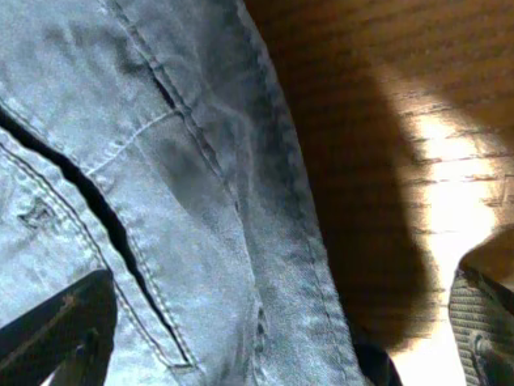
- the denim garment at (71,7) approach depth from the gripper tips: 39 mm
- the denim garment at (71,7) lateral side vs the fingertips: left
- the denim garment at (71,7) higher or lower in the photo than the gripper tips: higher
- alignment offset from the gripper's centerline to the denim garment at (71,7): left 53 mm / up 59 mm
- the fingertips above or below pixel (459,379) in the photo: above
